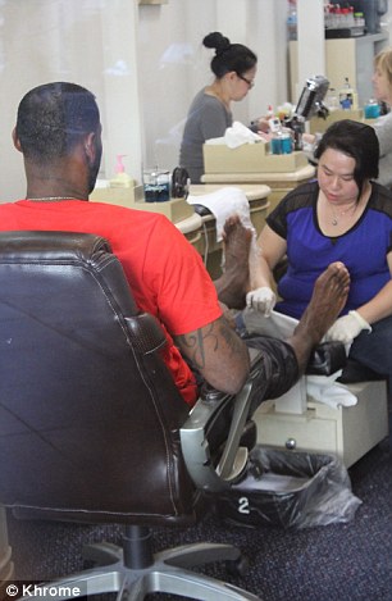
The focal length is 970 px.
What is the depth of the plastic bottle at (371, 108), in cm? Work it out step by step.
Edge pixels: (371, 99), (371, 120)
Physical size ~ 10.7 cm
Apparent size = 120 - 99 = 21 px
Depth = focal length * physical size / apparent size = 970 * 10.7 / 21 = 494.2 cm
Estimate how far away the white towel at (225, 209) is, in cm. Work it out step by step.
Edge pixels: (190, 204), (244, 192)
Physical size ~ 19.7 cm
Apparent size = sqrt((244 - 190)**2 + (204 - 192)**2) = 55 px
Depth = focal length * physical size / apparent size = 970 * 19.7 / 55 = 347.4 cm
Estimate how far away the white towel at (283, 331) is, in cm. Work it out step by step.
Edge pixels: (243, 311), (356, 403)
Physical size ~ 40.7 cm
Apparent size = sqrt((356 - 243)**2 + (403 - 311)**2) = 146 px
Depth = focal length * physical size / apparent size = 970 * 40.7 / 146 = 270.4 cm
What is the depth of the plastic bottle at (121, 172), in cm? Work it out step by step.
Edge pixels: (122, 155), (122, 187)
Physical size ~ 10.4 cm
Apparent size = 187 - 155 = 32 px
Depth = focal length * physical size / apparent size = 970 * 10.4 / 32 = 315.2 cm
